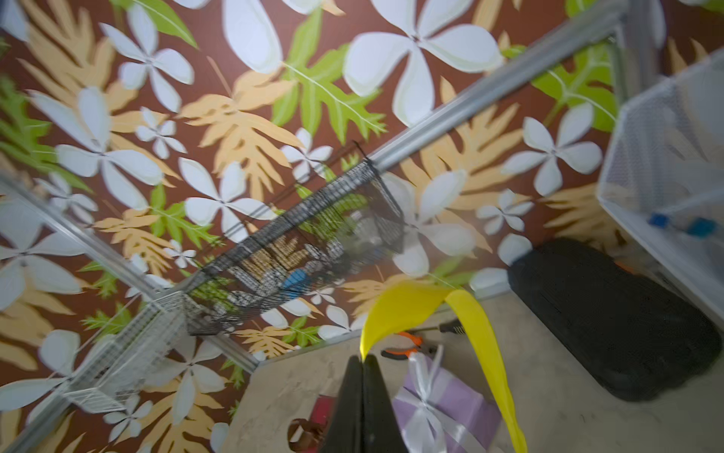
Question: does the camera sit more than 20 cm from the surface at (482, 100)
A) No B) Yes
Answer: B)

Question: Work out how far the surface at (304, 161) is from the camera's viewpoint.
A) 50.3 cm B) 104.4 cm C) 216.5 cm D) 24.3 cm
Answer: A)

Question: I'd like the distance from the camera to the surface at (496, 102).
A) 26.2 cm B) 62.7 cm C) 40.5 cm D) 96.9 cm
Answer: C)

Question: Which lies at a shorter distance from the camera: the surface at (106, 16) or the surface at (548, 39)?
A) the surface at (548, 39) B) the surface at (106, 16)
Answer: A)

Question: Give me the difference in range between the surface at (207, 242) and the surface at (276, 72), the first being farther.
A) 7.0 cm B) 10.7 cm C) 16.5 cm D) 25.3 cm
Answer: D)

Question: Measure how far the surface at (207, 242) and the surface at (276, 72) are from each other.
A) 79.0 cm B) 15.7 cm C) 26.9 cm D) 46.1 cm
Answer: D)

